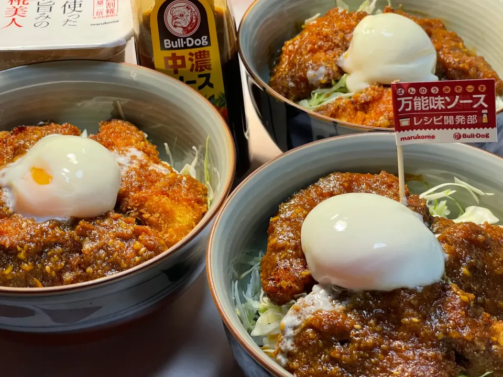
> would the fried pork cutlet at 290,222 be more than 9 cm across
no
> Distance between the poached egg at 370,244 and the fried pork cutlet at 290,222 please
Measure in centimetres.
~4.4 cm
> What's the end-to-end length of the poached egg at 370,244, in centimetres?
~5.5 cm
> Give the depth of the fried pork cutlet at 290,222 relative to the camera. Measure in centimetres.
~30.0 cm
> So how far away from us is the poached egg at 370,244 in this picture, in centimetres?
~26.7 cm
